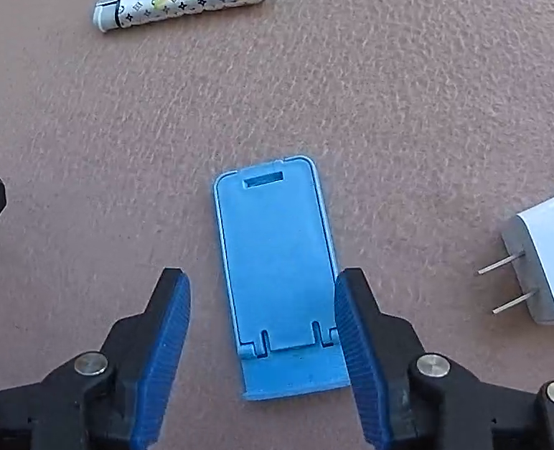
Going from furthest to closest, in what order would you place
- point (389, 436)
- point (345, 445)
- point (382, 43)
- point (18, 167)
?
point (18, 167)
point (382, 43)
point (345, 445)
point (389, 436)

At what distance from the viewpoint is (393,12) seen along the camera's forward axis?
16.0 cm

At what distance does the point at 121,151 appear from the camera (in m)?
0.170

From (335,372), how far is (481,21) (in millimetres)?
143

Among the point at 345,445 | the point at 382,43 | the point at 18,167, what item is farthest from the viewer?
the point at 18,167

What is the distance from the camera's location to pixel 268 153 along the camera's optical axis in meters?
0.158

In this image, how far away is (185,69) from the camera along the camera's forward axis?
0.172 meters

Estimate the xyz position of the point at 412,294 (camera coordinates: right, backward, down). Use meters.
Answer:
(0.044, -0.138, 0.023)

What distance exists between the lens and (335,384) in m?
0.132

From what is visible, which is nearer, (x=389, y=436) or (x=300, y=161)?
(x=389, y=436)

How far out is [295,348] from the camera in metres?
0.137

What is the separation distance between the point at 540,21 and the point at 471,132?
0.211ft

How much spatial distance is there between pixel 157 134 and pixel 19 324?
10.1cm

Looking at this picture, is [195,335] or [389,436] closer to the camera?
[389,436]

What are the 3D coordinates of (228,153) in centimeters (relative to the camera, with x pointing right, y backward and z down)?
(-1.8, -16.1, -2.6)

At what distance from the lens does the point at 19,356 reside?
16.0cm

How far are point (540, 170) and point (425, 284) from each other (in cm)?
5.9

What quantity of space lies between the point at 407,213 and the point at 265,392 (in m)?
0.074

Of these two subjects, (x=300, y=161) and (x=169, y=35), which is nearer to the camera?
(x=300, y=161)

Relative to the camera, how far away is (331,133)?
15.5 cm

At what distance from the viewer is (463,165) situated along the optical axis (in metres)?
0.143

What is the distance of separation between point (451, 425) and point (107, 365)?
6.4cm

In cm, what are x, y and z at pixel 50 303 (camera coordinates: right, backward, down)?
(-9.1, -16.2, 3.4)
